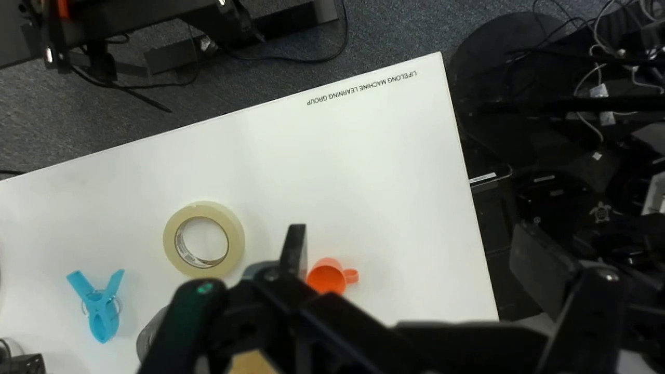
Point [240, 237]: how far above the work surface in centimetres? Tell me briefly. It's 1.6 centimeters up.
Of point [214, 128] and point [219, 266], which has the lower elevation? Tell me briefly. It's point [214, 128].
